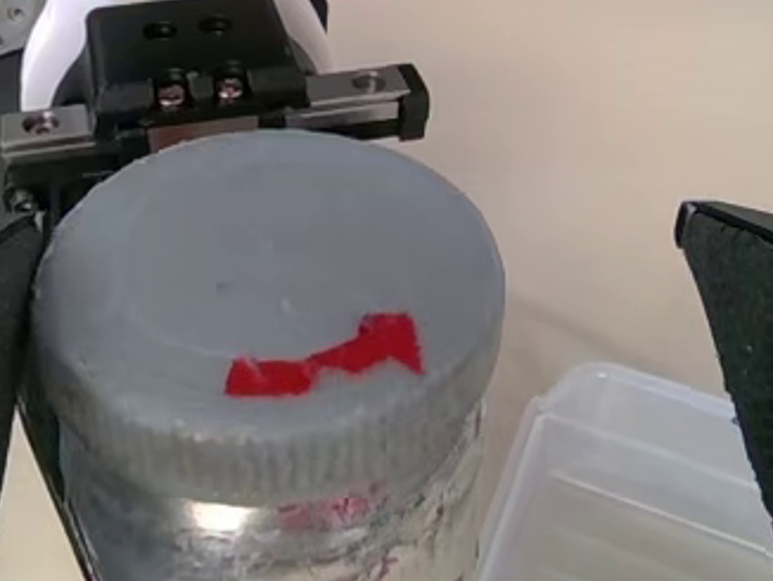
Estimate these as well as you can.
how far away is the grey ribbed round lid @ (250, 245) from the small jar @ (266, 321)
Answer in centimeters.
1.2 cm
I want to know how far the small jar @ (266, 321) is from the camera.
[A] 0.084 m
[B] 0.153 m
A
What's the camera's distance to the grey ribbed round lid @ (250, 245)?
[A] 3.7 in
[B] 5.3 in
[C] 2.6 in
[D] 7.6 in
A
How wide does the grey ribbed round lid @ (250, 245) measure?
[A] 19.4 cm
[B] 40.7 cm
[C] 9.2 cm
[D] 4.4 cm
D
